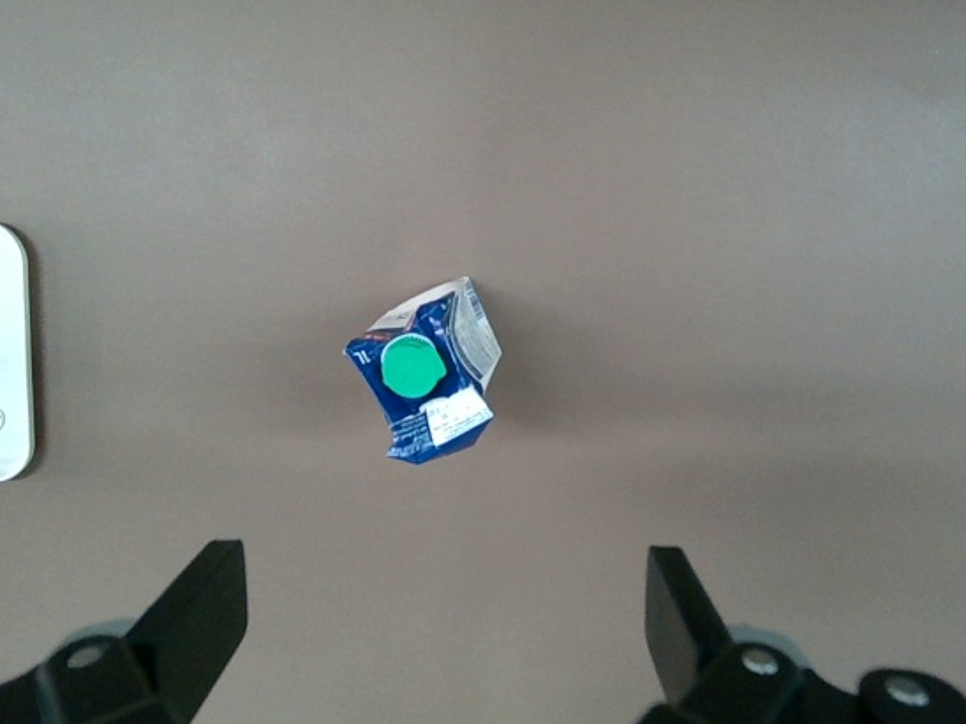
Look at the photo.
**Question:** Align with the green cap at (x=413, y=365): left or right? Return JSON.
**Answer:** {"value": "left"}

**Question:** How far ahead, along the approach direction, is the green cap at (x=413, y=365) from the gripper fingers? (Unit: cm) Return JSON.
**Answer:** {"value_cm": 23}

